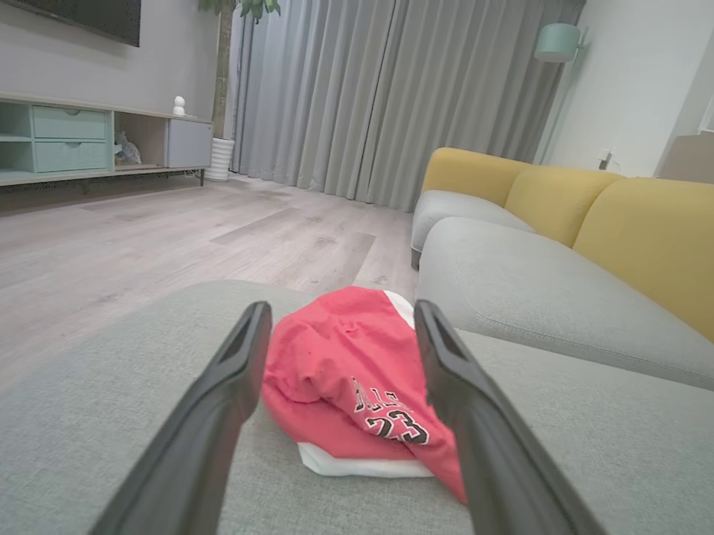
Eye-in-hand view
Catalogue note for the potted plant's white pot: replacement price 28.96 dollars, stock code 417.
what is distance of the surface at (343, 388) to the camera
About 22.7 cm.
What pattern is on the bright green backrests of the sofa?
The sofa's backrests are yellow, not green, and they look plain.
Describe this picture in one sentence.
Two dark gripper fingers reach toward a crumpled piece of clothing on a grey cushioned surface in a living room with a sofa, a low cabinet and long curtains.
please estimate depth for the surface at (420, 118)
About 345.8 cm from the camera.
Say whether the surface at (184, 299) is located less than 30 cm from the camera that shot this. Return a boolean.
false
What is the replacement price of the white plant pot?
The replacement price of the white plant pot is 28.96 dollars.
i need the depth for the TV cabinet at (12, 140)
About 140.7 cm.
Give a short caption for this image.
Gripper over crumpled sports jersey
